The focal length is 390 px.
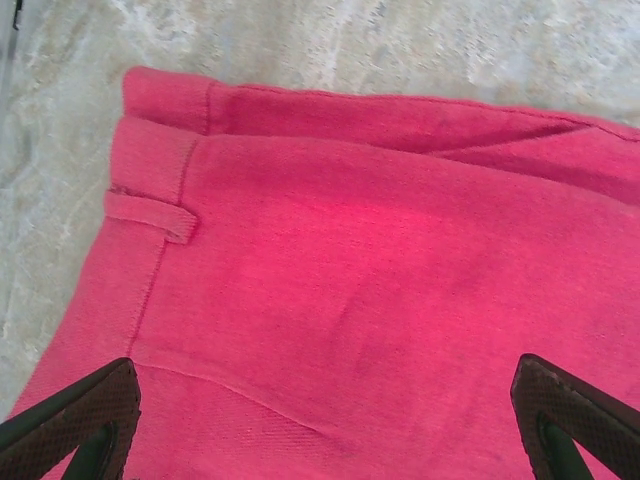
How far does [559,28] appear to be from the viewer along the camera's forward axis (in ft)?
0.52

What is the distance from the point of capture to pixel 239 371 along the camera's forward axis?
0.16 m

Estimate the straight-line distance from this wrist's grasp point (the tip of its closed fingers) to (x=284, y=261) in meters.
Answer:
0.07

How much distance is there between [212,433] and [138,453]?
0.03 m

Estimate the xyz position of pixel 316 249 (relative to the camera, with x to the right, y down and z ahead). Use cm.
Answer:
(-0.1, 0.2, 15.7)

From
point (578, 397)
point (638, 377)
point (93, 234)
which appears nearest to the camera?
point (578, 397)

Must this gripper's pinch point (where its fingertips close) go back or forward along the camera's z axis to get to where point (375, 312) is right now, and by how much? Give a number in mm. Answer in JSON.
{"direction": "forward", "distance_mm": 60}

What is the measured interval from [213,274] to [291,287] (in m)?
0.03

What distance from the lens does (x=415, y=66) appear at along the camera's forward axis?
16.6cm

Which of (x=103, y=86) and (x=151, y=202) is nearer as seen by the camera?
(x=151, y=202)

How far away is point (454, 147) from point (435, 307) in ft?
0.21

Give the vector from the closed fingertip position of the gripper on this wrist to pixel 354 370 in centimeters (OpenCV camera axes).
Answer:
(1.3, 1.8, 6.2)

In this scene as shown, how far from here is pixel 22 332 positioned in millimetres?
191

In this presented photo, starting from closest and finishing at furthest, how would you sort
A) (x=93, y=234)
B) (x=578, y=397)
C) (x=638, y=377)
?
(x=578, y=397), (x=638, y=377), (x=93, y=234)

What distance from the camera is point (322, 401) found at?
158 mm

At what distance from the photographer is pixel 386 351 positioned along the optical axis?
0.510 feet

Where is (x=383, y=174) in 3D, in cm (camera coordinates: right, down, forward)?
(2.5, -2.6, 14.9)

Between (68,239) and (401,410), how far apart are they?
17.2 centimetres

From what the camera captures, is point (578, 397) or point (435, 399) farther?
point (435, 399)

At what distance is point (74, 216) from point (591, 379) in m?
0.23

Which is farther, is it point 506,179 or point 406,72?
point 406,72

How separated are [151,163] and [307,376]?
0.11 metres

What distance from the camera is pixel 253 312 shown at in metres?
0.16

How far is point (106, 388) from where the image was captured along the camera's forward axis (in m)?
0.08

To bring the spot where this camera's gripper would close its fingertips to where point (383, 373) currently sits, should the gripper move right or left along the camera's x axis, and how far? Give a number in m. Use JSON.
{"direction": "right", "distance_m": 0.024}

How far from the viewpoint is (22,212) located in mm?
193

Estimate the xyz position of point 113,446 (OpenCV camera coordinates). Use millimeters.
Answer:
(-45, 44, 85)
